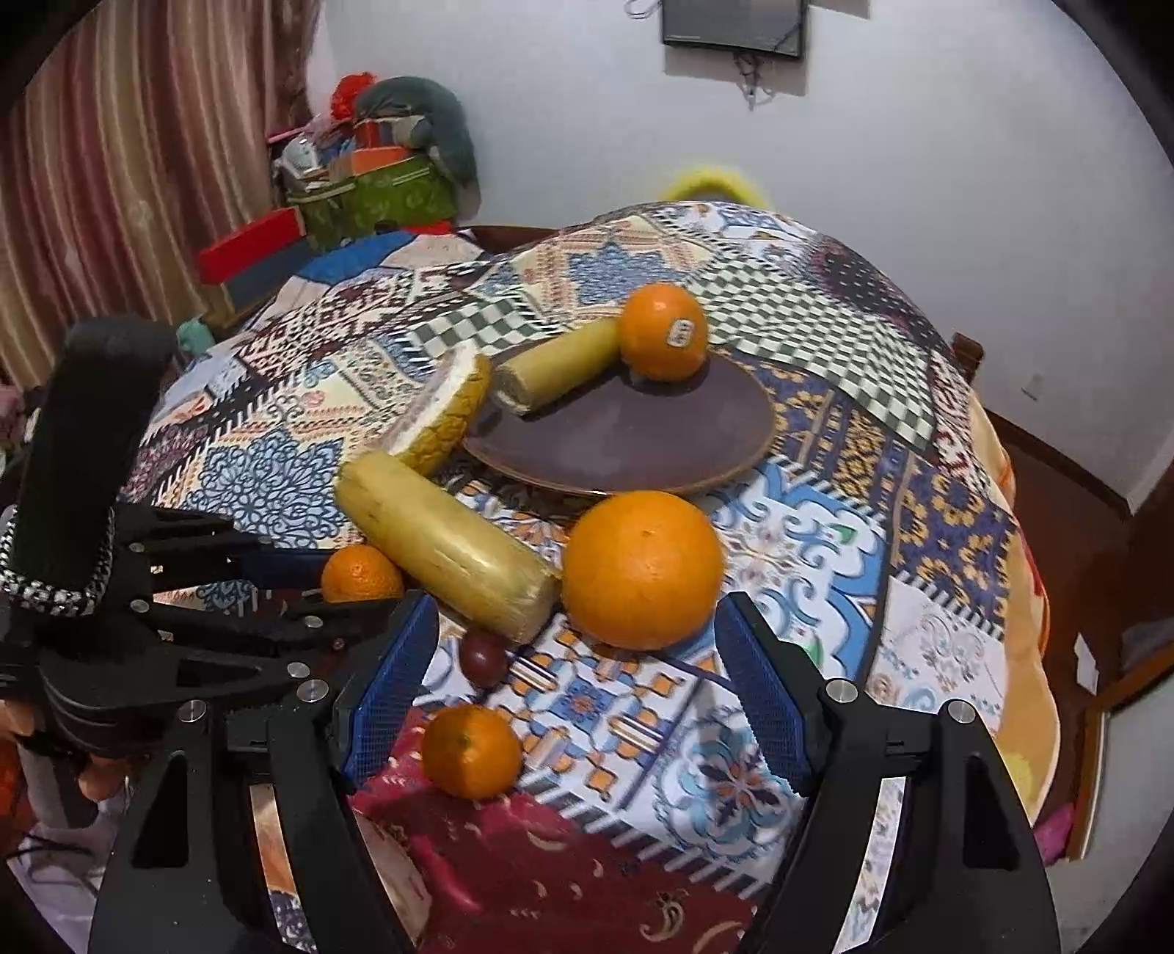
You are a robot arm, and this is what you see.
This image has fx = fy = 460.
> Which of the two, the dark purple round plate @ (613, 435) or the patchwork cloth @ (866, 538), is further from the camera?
The dark purple round plate.
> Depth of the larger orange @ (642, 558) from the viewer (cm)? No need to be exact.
~15cm.
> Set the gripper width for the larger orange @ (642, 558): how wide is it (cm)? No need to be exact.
~6cm.
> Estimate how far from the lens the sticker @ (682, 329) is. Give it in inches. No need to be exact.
~10in.
